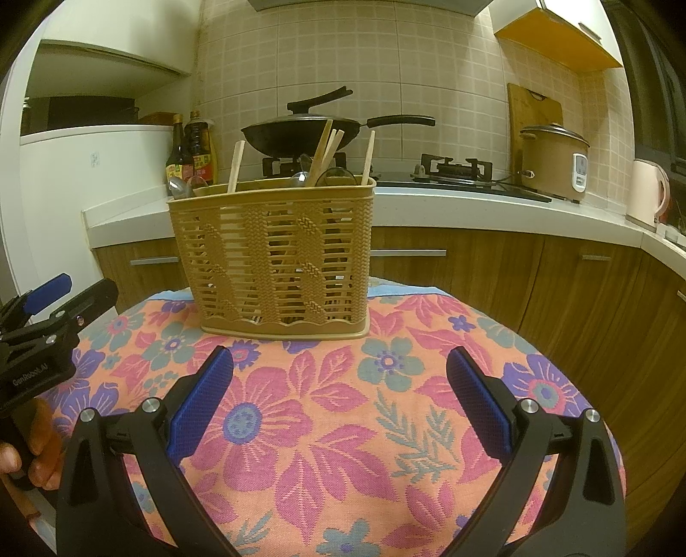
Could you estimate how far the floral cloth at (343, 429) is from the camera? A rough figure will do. approx. 165 millimetres
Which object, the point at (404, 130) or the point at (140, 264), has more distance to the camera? the point at (404, 130)
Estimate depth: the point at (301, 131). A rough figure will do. approx. 509 millimetres
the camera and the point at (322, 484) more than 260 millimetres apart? no
